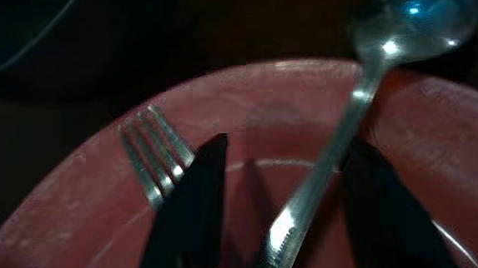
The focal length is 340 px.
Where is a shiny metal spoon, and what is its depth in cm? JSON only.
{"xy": [423, 17], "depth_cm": 11.0}
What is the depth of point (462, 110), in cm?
9.6
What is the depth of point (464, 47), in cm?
11.8
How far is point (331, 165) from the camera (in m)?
0.099
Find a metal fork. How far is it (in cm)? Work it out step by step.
Pixel: (159, 155)
Edges: (135, 170), (180, 137)
Span in pixels = sqrt((180 - 135)^2 + (170 - 137)^2) = 56 px
Real span: about 1.9 cm
Distance = focal length * real span / span in pixels = 340 * 1.9 / 56 = 11.5 cm
